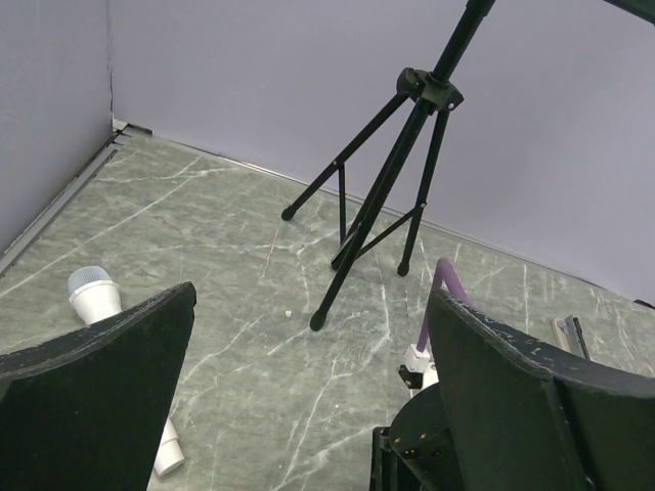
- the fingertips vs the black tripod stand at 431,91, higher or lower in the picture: lower
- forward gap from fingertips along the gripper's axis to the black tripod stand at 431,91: 29.4 centimeters
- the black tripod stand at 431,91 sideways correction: 10.7 centimeters right
